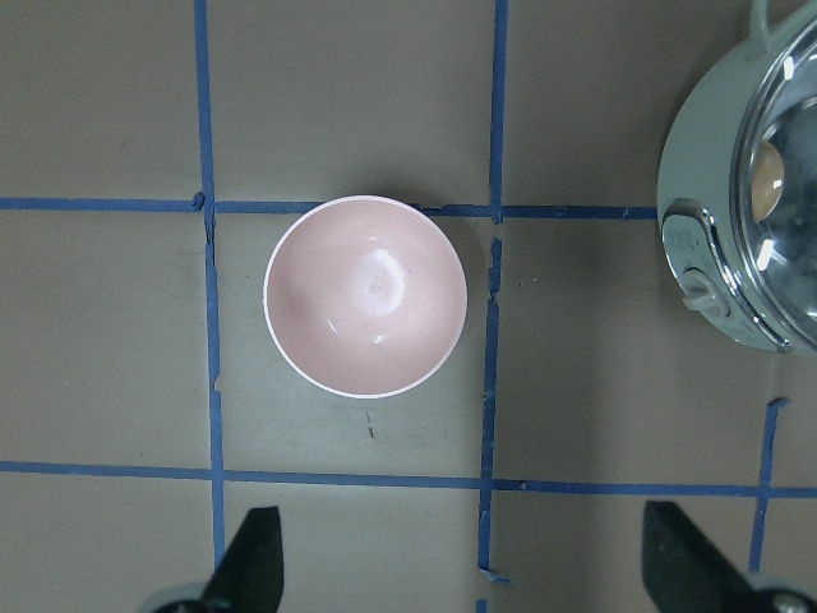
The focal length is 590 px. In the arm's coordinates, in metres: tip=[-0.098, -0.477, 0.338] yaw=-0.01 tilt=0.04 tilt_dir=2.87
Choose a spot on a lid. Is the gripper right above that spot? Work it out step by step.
Lid: pixel (775, 153)
Going straight down, the gripper lands at: (445, 348)
Gap right in the picture ≈ 0.229 m
Gap up in the picture ≈ 0.131 m
Picture right, in the arm's axes = (cos(yaw), sin(yaw)) = (cos(-0.01), sin(-0.01)) = (1.000, -0.010)
Picture up, in the arm's axes = (-sin(yaw), cos(yaw)) = (0.010, 1.000)
Move = gap right × picture right + gap up × picture up = 0.229 × (1.000, -0.010) + 0.131 × (0.010, 1.000) = (0.230, 0.129) m
Goal = tip + move = (-0.098, -0.477) + (0.230, 0.129) = (0.132, -0.348) m
Distance to move = √(0.230² + 0.129²) = 0.264 m
Lined up (within 0.02 m)? 0.264 ≥ 0.02, so no
